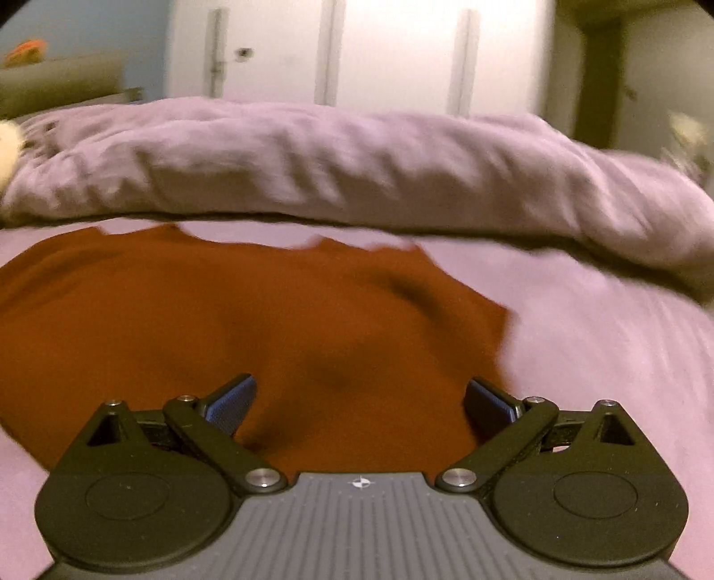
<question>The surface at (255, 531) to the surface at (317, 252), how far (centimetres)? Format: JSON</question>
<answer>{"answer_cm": 24.3}</answer>
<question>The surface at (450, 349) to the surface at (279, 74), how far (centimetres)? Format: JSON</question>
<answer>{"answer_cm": 212.5}</answer>
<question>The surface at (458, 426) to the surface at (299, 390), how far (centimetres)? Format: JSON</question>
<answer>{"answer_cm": 7.4}</answer>
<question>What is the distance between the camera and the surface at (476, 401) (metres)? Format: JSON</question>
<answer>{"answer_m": 0.128}</answer>
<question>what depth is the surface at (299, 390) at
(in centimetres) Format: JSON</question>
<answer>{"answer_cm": 14.6}</answer>
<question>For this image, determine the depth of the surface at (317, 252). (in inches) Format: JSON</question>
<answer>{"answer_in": 10.7}</answer>
